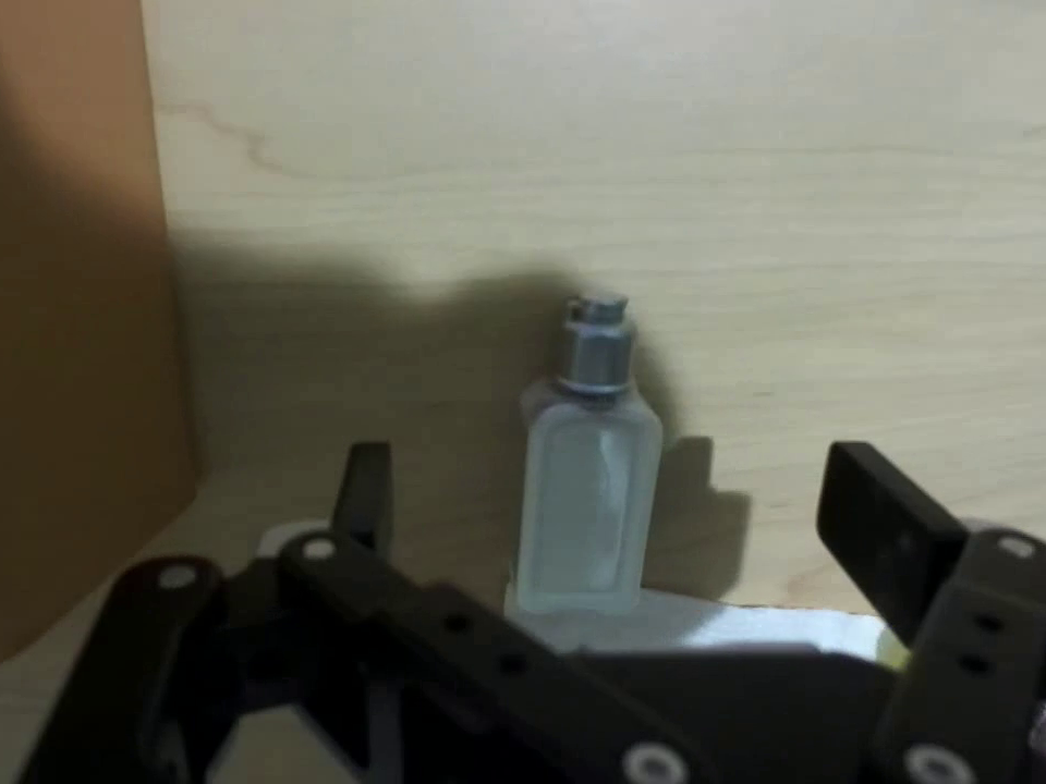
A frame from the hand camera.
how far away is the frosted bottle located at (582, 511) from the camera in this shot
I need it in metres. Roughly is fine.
0.19 m

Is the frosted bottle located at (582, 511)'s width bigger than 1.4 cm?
yes

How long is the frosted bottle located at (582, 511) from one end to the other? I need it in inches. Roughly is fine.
3 in

